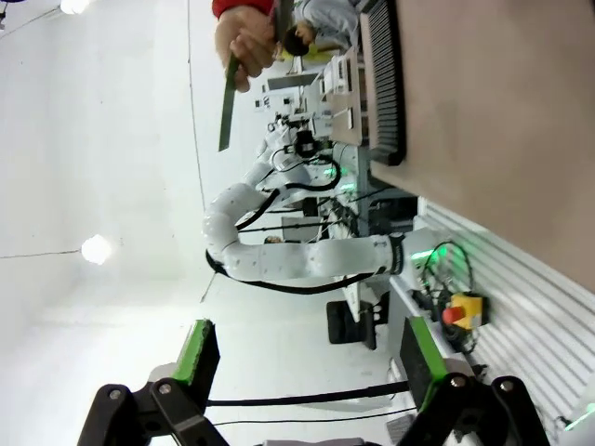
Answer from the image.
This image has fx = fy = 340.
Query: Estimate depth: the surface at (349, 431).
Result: It's roughly 256 cm from the lens.
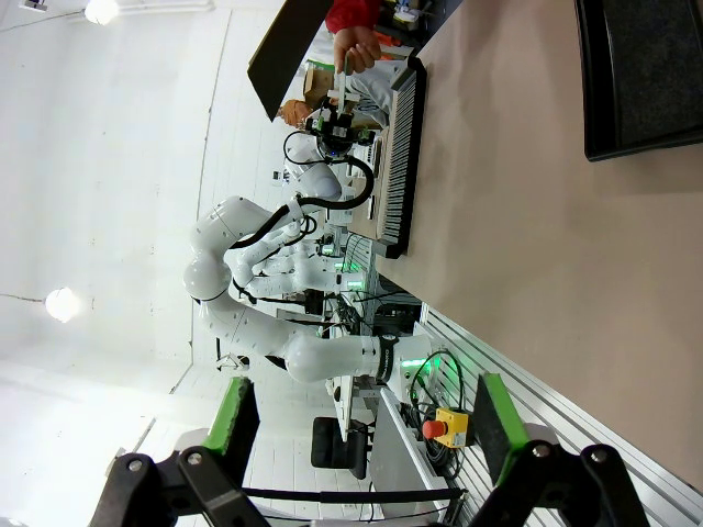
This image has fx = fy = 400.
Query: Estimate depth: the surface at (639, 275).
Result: It's roughly 25 cm from the lens.
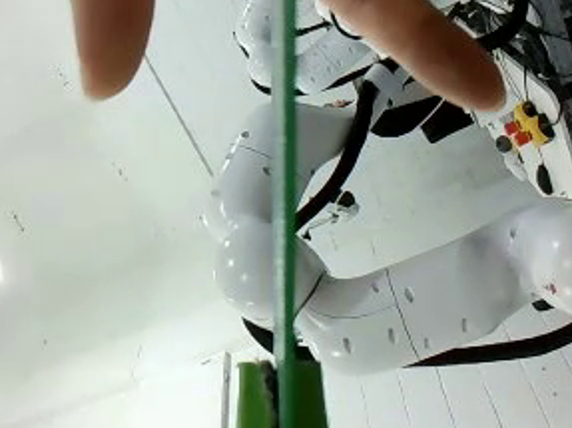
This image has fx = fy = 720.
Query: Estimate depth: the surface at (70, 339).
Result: It's roughly 533 cm from the lens.
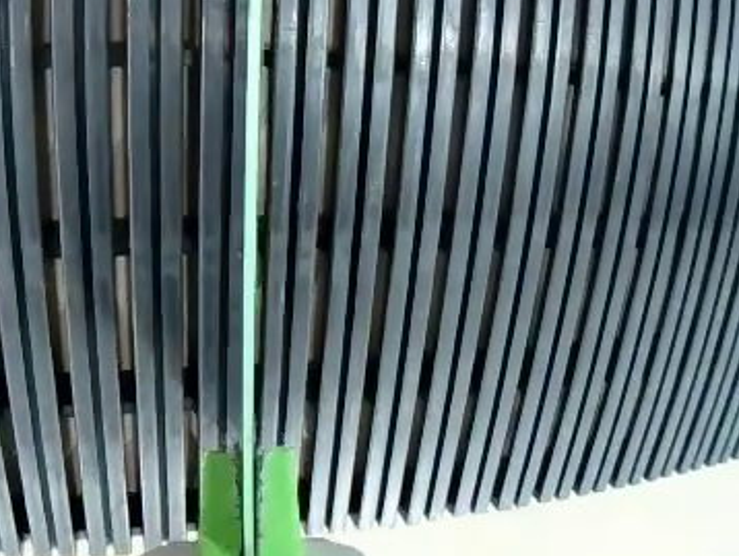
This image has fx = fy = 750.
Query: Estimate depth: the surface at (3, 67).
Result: It's roughly 14 cm from the lens.
